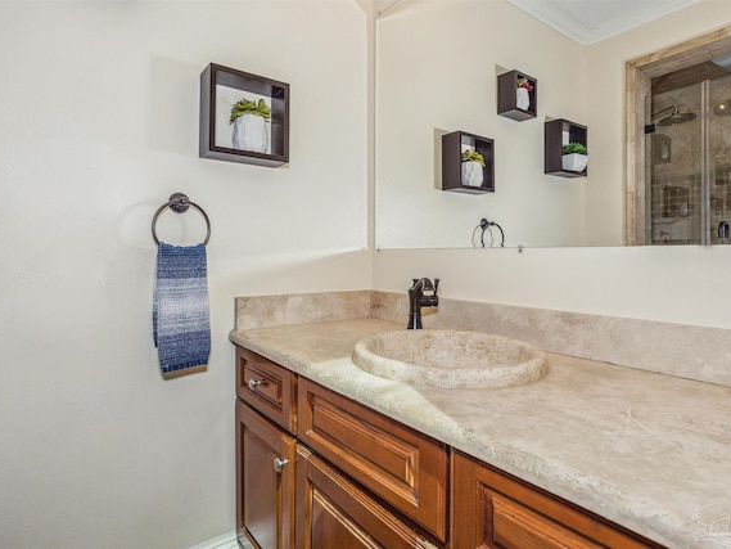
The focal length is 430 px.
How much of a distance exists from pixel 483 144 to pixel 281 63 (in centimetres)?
77

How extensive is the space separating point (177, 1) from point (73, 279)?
35.5 inches

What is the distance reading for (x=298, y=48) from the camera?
1.59 metres

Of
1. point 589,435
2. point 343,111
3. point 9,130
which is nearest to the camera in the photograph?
point 589,435

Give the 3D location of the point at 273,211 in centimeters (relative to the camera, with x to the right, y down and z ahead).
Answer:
(-33, -22, 152)

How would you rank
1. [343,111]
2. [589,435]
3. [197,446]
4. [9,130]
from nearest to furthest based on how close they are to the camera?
[589,435] → [9,130] → [197,446] → [343,111]

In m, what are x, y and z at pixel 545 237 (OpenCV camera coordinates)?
(0.50, -0.10, 1.21)

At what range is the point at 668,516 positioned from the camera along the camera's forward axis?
441mm

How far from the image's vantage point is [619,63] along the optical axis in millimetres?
1058

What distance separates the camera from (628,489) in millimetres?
486

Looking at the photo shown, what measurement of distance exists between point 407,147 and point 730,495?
143 centimetres

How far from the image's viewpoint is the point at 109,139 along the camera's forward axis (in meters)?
1.22

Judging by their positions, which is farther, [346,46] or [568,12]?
[346,46]

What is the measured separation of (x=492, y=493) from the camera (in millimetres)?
628

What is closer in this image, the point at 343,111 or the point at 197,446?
the point at 197,446

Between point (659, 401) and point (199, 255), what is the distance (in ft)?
3.89

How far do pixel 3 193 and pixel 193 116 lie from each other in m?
0.55

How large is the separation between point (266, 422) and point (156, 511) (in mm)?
474

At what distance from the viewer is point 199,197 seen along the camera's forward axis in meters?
1.37

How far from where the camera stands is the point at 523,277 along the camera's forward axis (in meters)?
1.25

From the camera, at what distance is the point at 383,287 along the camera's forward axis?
1.76 meters

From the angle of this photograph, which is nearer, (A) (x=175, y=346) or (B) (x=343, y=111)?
(A) (x=175, y=346)

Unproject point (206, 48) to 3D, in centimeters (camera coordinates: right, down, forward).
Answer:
(-52, -73, 138)
